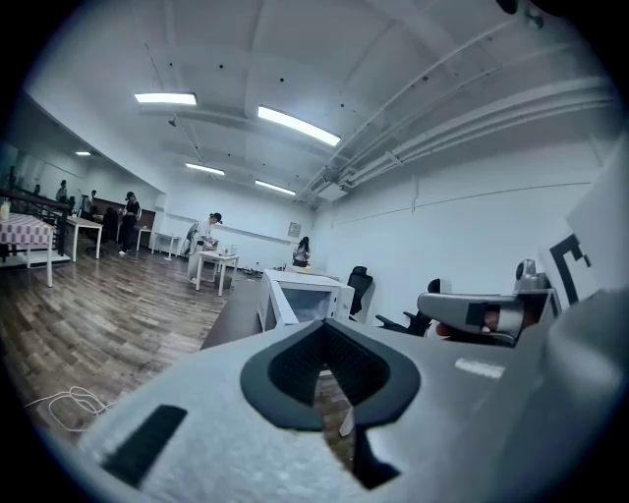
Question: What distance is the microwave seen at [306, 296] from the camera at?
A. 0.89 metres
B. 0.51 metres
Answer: A

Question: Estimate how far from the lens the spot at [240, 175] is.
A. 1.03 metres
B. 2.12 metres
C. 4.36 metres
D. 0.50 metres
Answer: C

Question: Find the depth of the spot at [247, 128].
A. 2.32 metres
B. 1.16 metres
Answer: A

